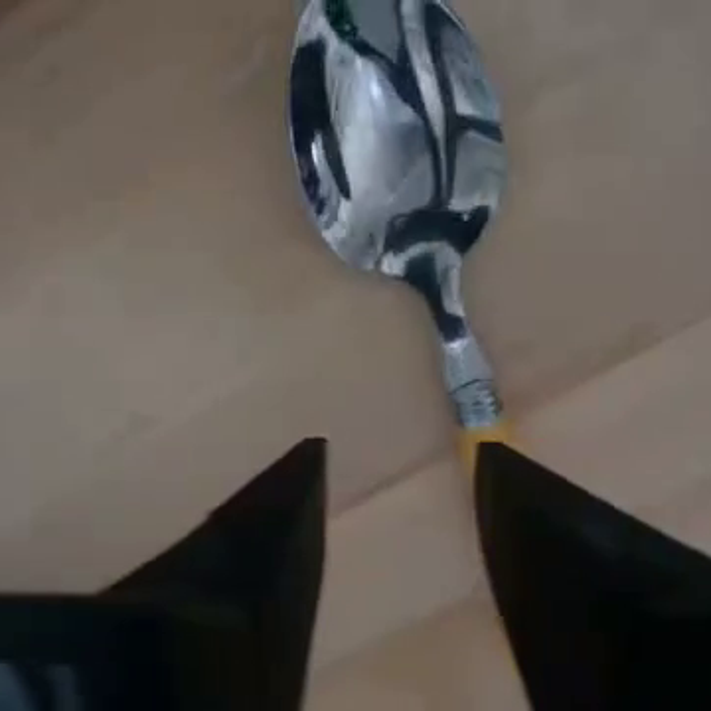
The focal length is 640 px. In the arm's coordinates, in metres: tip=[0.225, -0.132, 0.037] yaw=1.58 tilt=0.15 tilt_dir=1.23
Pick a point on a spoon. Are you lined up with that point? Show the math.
Spoon: pixel (401, 147)
Where the gripper would land: (360, 351)
Offset right in the picture ≈ 0.006 m
Offset up in the picture ≈ 0.050 m
Picture right, in the arm's axes = (cos(yaw), sin(yaw)) = (cos(1.58), sin(1.58)) = (-0.009, 1.000)
Picture up, in the arm's axes = (-sin(yaw), cos(yaw)) = (-1.000, -0.009)
Move = offset right × picture right + offset up × picture up = 0.006 × (-0.009, 1.000) + 0.050 × (-1.000, -0.009) = (-0.050, 0.006) m
New position = tip + move = (0.225, -0.132) + (-0.050, 0.006) = (0.175, -0.126) m
Length of the move = √((-0.050)² + 0.006²) = 0.050 m
Lined up (within 0.02 m)? 0.050 ≥ 0.02, so no
